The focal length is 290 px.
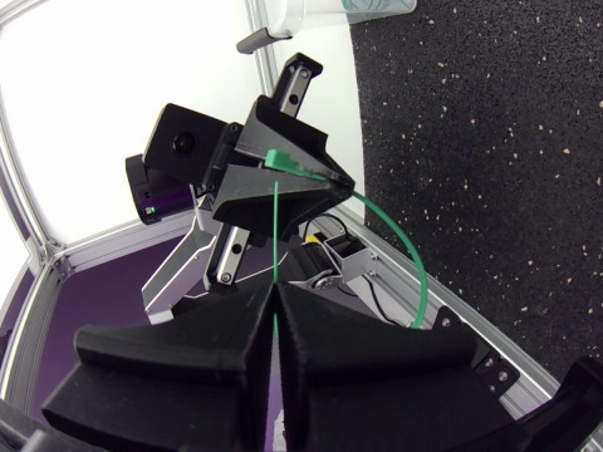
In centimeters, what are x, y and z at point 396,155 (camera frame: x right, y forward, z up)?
(13.6, 38.3, 9.9)

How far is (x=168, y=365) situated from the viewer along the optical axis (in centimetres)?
3.8

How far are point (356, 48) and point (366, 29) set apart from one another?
0.131ft

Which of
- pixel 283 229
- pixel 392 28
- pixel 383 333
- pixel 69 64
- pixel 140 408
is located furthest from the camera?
pixel 69 64

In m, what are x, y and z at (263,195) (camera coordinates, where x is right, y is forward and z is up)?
(-0.016, 0.119, 0.013)

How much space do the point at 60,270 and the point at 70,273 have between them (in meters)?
0.033

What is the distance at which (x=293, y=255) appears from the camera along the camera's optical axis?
0.493 metres

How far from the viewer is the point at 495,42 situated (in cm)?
17.6

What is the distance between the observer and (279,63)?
62.9 cm

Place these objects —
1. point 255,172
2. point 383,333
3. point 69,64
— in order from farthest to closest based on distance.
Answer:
point 69,64
point 255,172
point 383,333

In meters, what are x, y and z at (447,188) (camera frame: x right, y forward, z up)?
(0.181, 0.317, 0.043)

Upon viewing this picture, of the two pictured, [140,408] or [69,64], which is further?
[69,64]

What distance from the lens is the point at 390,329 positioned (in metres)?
0.059

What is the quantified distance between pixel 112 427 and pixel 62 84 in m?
0.792

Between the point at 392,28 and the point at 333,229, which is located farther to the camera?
the point at 333,229

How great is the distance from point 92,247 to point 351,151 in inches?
28.04

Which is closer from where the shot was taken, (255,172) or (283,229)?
(255,172)

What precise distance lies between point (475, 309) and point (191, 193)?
0.371m

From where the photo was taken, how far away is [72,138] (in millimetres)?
525

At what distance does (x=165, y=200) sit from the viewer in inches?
8.62

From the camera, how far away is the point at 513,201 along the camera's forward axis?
23.3cm

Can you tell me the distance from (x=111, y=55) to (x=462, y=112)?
2.398ft

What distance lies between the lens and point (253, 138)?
0.136 m
